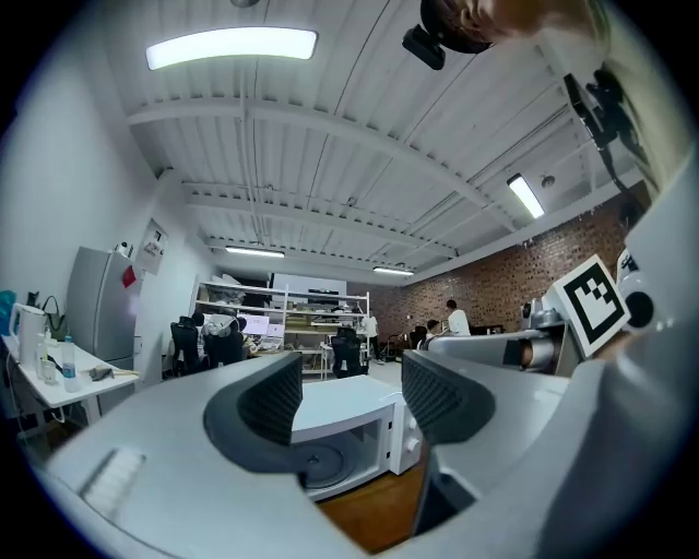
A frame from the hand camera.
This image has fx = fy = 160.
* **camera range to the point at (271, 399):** 2.4 inches
